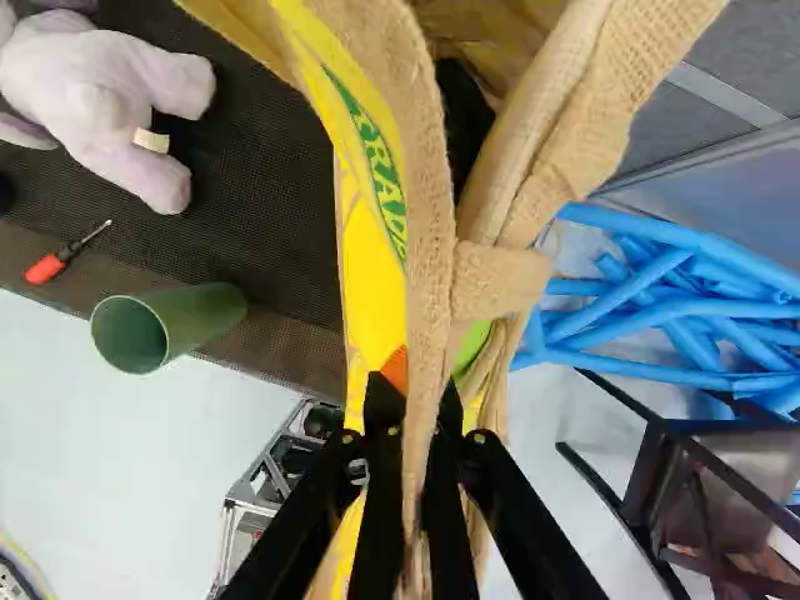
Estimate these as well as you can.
### the green cup how wide
Round it.
3 inches

### I want to know how far the green cup is from the camera. Round it.
14 inches

